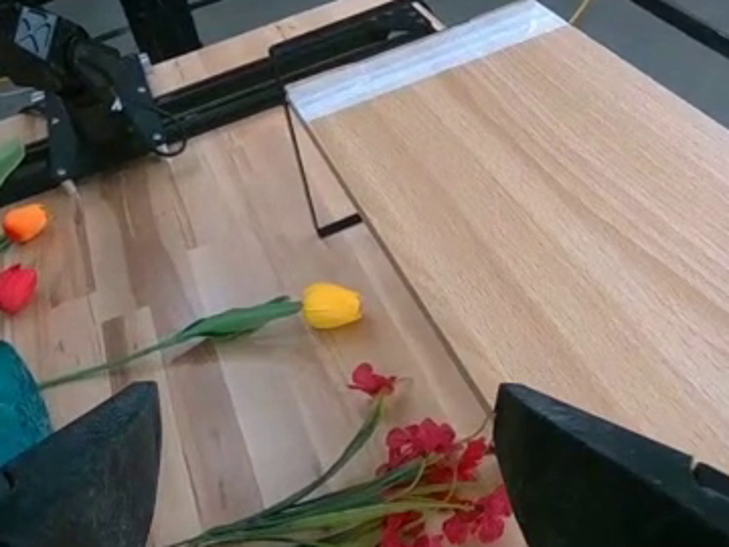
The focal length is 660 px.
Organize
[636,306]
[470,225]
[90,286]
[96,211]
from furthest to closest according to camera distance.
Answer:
1. [96,211]
2. [90,286]
3. [470,225]
4. [636,306]

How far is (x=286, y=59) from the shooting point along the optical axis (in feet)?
2.521

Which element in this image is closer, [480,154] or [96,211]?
[480,154]

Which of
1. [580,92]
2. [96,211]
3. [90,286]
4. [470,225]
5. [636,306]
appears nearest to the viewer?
[636,306]

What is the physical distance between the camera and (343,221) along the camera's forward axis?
0.591 meters

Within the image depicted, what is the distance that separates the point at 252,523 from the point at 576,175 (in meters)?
0.279

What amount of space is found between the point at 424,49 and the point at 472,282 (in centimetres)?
22.6

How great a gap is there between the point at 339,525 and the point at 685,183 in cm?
26.4

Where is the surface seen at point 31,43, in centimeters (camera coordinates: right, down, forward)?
(-29.9, -20.7, 55.9)

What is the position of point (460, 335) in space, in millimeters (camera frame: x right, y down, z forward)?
(43, 29, 313)

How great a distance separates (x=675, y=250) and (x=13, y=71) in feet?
1.830

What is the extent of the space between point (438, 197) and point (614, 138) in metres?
0.106

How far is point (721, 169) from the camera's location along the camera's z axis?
1.204ft

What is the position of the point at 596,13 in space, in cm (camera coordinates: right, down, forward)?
(80.0, -91.2, 245.3)

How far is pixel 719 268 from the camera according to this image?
32.3cm

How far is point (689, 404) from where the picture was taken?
0.278 metres

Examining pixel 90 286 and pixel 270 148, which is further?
pixel 270 148

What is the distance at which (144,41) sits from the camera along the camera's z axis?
46.53 inches

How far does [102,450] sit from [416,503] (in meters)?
0.324

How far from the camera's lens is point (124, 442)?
8.2 cm

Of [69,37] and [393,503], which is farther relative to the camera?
[69,37]

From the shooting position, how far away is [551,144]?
0.398m

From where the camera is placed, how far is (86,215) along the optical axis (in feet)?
2.112
